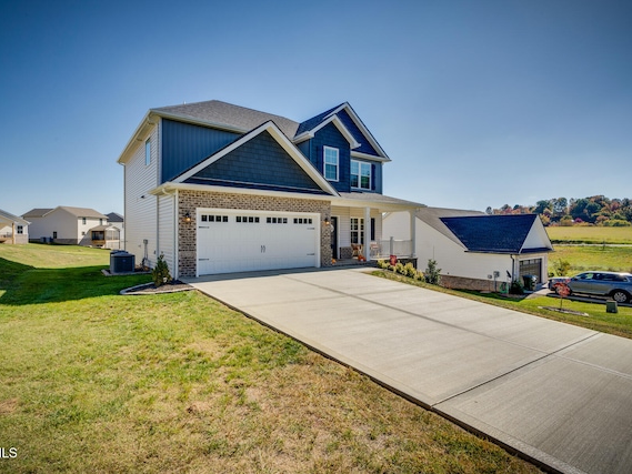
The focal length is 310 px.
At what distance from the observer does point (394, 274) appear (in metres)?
12.9

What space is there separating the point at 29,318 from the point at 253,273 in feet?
21.5

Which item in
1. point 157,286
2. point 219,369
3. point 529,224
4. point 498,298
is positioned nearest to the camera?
point 219,369

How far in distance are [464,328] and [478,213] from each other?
105ft

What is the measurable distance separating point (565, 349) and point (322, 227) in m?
10.2

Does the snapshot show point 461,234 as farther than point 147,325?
Yes

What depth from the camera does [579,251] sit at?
36.8 metres

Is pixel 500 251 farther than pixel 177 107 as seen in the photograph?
Yes

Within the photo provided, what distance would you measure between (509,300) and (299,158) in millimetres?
14262

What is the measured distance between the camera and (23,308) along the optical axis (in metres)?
7.45

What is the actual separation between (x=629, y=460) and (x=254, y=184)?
12025 millimetres

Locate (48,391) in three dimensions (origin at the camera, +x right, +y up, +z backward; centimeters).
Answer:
(-326, -187, -370)

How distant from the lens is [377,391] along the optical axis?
12.2 feet

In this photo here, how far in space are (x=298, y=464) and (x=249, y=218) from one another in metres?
10.7

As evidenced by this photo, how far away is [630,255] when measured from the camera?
32991 millimetres

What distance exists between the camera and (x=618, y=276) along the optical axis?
17.9 metres

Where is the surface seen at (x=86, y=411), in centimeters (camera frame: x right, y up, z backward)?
(-250, -189, -331)

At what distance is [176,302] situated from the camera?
7719 millimetres

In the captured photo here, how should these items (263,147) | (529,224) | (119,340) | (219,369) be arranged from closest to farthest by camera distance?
(219,369), (119,340), (263,147), (529,224)

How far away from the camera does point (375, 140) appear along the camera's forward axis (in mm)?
19546

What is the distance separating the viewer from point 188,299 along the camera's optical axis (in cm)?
797

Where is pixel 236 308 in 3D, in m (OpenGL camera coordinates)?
(-1.85, -1.63, -7.05)

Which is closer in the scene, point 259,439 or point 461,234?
point 259,439
